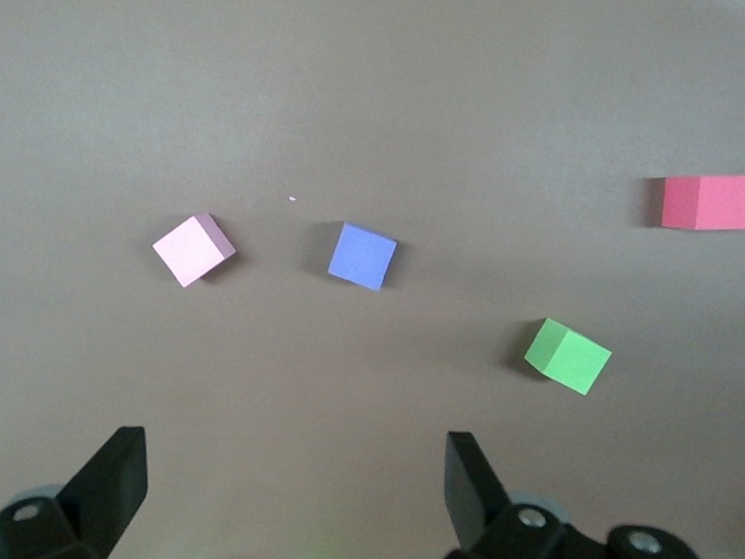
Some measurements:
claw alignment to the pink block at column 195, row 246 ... Left: 13.9 cm / up: 4.7 cm
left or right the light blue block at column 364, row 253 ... Right
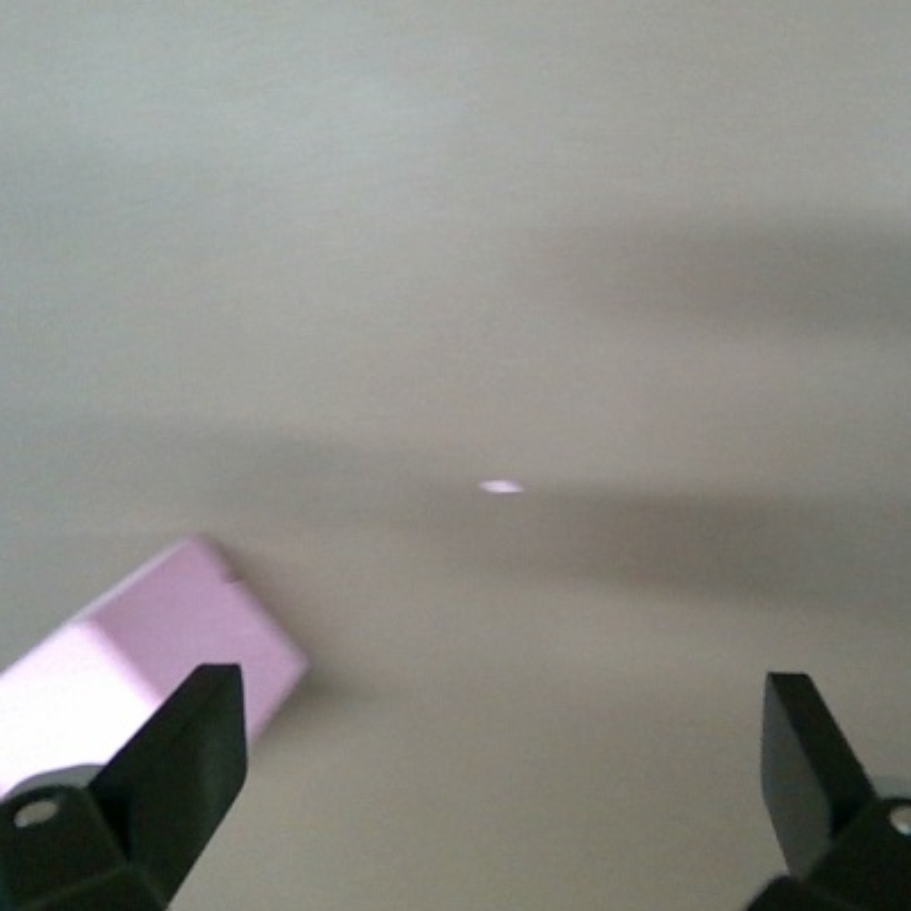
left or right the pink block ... Left
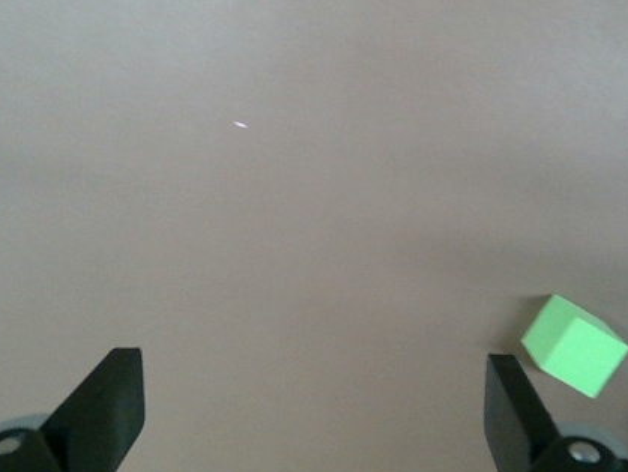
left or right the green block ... Right
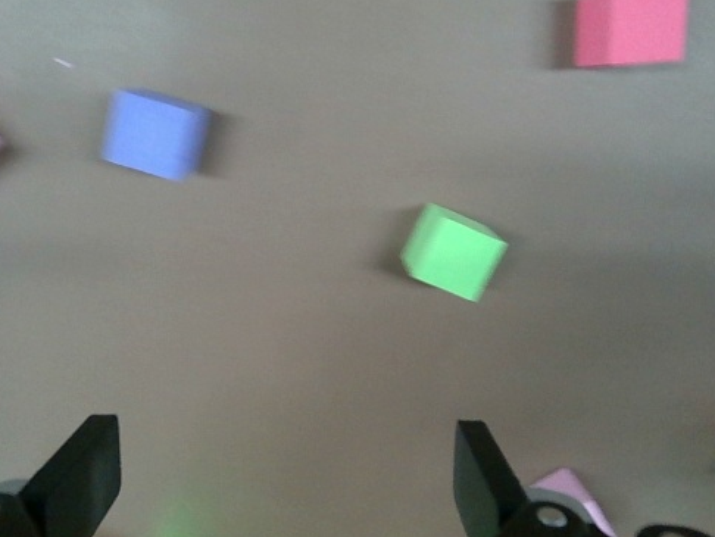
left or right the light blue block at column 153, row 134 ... Left
